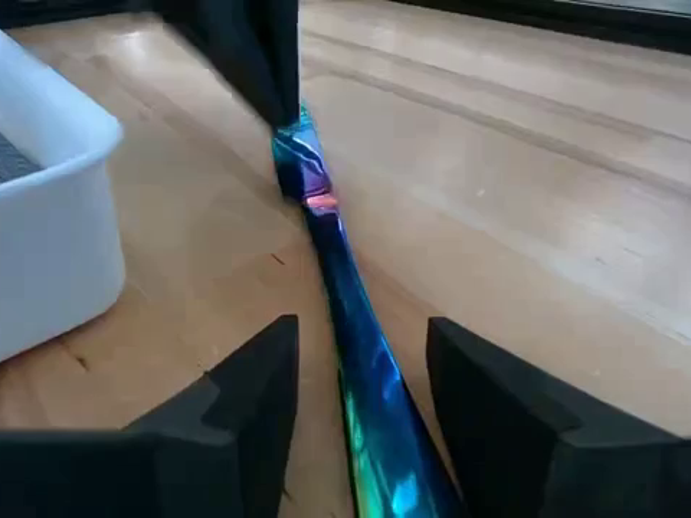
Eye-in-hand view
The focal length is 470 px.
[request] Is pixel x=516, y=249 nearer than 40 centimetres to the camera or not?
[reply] yes
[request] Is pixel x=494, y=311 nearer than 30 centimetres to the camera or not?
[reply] yes
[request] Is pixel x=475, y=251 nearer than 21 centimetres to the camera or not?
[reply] yes
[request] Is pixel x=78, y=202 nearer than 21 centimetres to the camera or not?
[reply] yes
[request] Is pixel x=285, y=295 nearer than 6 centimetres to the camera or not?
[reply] no
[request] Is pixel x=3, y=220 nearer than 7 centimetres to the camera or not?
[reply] no
